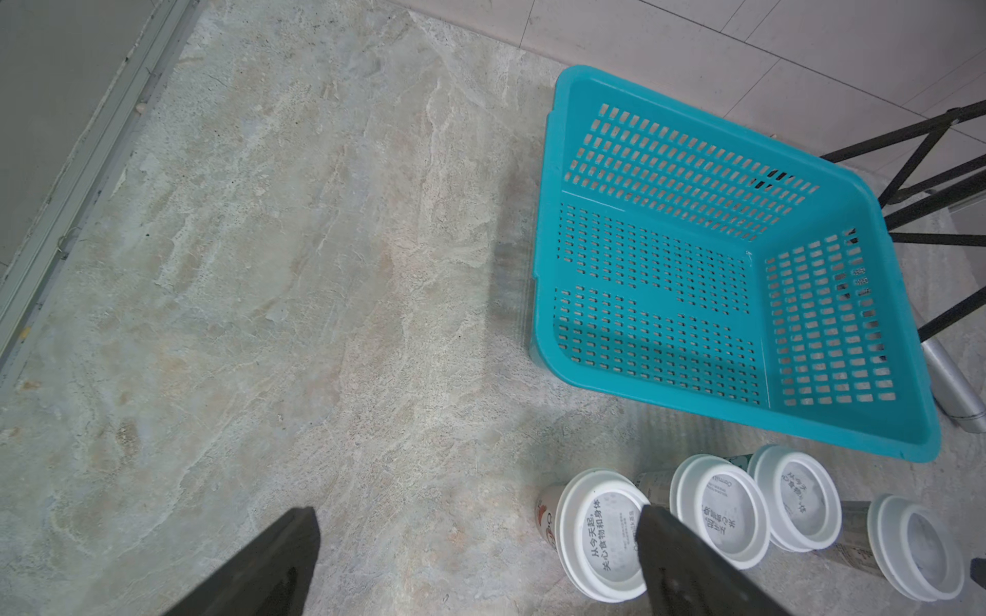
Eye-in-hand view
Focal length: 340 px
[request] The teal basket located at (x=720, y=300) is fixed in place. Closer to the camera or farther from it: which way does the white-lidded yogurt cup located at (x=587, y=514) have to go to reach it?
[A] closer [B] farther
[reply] B
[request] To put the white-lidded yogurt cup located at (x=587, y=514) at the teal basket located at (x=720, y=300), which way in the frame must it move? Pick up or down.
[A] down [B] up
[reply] B
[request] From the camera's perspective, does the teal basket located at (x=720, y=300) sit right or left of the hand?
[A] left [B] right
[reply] B
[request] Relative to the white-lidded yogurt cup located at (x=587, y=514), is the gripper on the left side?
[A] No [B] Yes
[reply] B
